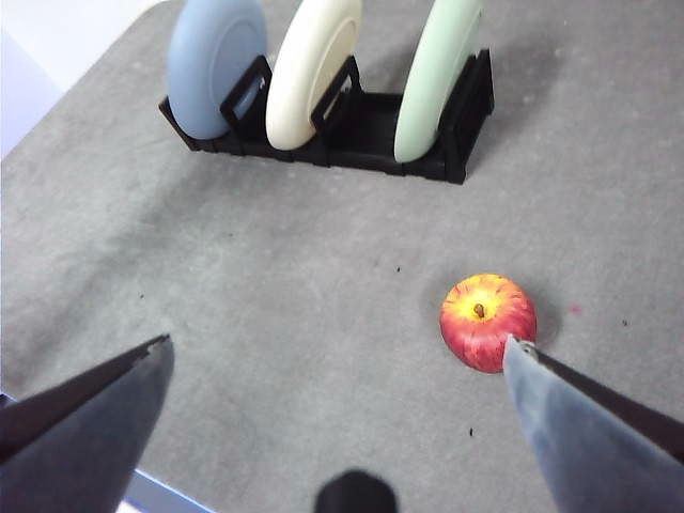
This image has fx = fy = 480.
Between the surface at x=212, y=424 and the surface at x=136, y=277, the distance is nine inches.
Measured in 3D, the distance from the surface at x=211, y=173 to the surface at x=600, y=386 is twenty-four inches.
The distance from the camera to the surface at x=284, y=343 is eighteen inches.
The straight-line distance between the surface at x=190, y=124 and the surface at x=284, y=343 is twelve inches.
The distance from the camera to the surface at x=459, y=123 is eighteen inches.
